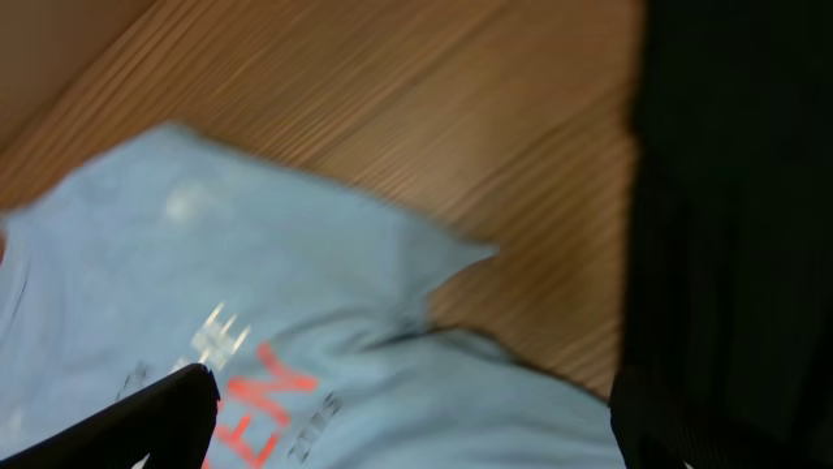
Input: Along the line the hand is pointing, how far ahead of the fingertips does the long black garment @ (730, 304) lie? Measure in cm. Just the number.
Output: 14.9
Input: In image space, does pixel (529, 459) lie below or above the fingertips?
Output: below
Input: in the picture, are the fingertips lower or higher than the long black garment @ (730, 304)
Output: lower
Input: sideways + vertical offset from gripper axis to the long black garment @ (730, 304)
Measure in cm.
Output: 19.8 right, then 7.8 down
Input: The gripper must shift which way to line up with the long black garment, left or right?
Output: right
